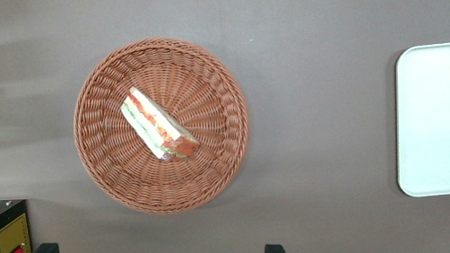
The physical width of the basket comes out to 11.3 inches.
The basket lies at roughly 23.7 inches from the camera.
